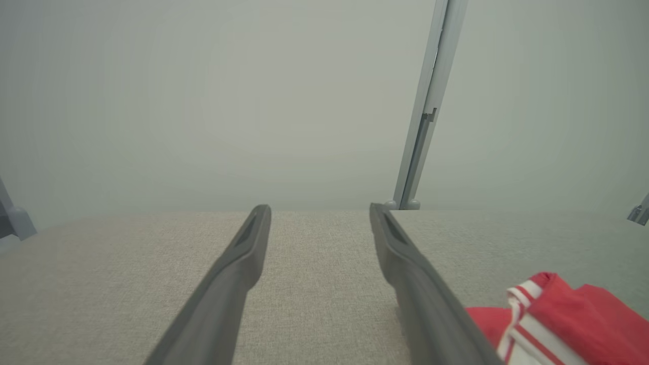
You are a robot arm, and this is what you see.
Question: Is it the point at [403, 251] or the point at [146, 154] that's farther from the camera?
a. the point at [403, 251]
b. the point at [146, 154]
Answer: b

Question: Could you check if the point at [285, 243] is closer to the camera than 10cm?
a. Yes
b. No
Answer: b

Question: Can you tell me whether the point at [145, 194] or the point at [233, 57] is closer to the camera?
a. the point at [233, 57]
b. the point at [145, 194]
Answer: a

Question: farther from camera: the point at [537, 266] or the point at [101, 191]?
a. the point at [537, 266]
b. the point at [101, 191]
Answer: b

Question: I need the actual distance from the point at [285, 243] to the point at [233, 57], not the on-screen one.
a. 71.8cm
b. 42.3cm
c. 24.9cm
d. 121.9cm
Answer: b

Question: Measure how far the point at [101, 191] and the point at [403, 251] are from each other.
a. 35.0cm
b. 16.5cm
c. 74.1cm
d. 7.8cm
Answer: c

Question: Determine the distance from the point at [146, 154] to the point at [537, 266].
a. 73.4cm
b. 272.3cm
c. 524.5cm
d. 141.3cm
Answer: a

